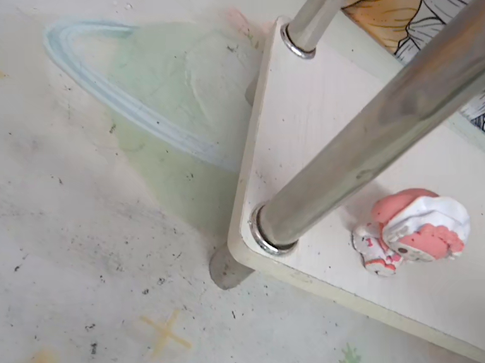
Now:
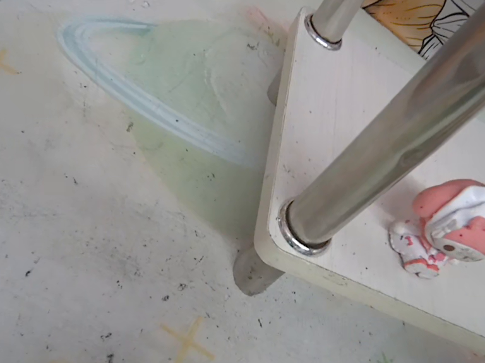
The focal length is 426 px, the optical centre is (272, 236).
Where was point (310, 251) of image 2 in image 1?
[278, 251]
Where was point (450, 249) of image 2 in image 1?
[404, 251]
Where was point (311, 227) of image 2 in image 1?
[279, 230]
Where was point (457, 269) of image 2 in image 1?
[413, 268]
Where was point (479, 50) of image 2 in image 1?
[417, 90]
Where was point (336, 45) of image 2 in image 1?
[310, 54]
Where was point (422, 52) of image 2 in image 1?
[397, 54]
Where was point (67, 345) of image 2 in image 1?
[54, 334]
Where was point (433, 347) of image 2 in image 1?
[395, 337]
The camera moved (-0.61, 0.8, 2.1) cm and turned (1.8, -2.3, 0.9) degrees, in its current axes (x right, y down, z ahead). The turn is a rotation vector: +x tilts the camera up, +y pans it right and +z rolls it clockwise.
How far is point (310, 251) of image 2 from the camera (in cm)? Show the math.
In image 1: (278, 251)
Lens distortion: small
Corrected for the turn = (278, 251) rotated by (-1.8, 2.3, -0.9) degrees = (295, 264)
Shift in x = 295 - 310 = -15 px
Pixels from centre = 295 - 272 = 23 px
Depth = (focal length × move right - pixels from centre × move ahead) / shift = (426 × (-0.61) - 23 × 2.1) / (-15) = (-259.86 - 48.3) / (-15) = -308.16 / (-15) = 20.5 cm
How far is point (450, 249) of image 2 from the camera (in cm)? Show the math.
In image 1: (404, 251)
Lens distortion: small
Corrected for the turn = (404, 251) rotated by (-1.8, 2.3, -0.9) degrees = (424, 262)
Shift in x = 424 - 450 = -26 px
Pixels from centre = 424 - 272 = 152 px
Depth = (focal length × move right - pixels from centre × move ahead) / shift = (426 × (-0.61) - 152 × 2.1) / (-26) = (-259.86 - 319.2) / (-26) = -579.06 / (-26) = 22.3 cm
